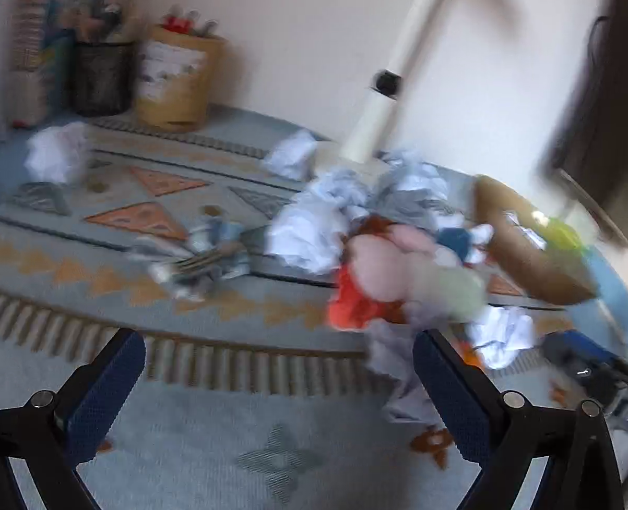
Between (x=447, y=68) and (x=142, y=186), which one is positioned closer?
(x=142, y=186)

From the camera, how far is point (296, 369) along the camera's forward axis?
173 mm

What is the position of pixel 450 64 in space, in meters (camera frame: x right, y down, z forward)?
(0.224, -0.292, 0.409)

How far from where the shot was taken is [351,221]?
0.848 ft

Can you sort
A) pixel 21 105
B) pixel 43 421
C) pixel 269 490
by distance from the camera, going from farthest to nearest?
pixel 21 105, pixel 269 490, pixel 43 421

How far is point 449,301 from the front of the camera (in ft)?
0.668

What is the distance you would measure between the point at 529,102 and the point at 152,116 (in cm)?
63.6

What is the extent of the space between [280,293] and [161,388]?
0.102 meters

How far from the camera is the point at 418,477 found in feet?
0.470

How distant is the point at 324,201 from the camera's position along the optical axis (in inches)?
10.65

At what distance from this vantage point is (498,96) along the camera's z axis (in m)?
0.451

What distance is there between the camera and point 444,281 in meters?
0.210

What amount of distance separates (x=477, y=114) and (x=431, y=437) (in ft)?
1.682

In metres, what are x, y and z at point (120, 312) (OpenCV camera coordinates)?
(-0.105, 0.033, 0.151)

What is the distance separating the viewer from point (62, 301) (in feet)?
0.448

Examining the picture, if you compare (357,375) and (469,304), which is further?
(469,304)

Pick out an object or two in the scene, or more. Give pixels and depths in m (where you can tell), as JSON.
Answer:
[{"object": "loose paper ball", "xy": [56, 149], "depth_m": 0.166}, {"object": "tan holder", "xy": [176, 83], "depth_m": 0.291}, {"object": "mesh pen cup", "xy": [99, 76]}]

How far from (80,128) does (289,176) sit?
0.212m
